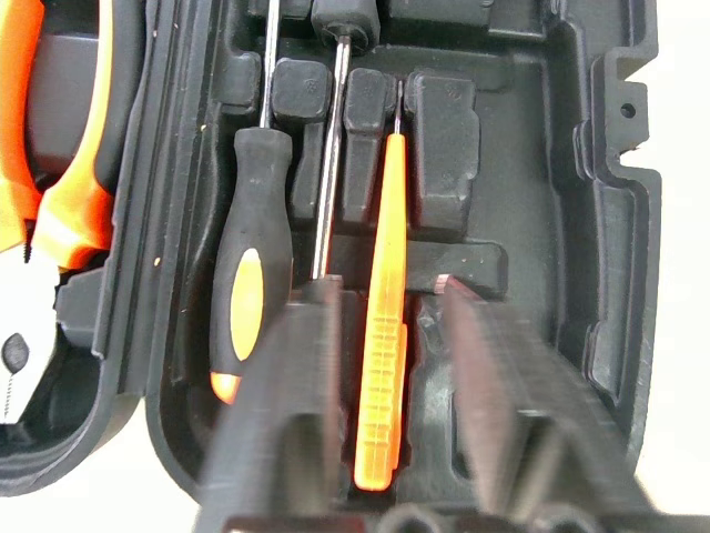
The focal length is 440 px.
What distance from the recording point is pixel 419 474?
120mm

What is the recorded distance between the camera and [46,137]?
5.50 inches

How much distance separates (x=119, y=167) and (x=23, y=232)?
3.4 cm

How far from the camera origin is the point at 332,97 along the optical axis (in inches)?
5.52

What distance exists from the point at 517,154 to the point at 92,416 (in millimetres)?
156

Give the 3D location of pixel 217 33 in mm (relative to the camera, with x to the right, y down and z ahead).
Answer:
(-43, -74, 138)

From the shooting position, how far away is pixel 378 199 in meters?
0.141

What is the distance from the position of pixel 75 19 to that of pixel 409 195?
0.125 m

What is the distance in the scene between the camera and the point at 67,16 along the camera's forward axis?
5.71 inches

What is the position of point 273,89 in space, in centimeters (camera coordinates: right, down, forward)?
(-2.5, -5.6, 13.7)

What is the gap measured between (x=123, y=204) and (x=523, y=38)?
14.0 cm

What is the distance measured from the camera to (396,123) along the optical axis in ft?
0.461

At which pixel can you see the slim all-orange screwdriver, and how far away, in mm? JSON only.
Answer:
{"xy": [383, 322], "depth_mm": 124}

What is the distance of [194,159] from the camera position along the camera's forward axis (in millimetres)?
132

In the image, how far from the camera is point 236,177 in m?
0.136
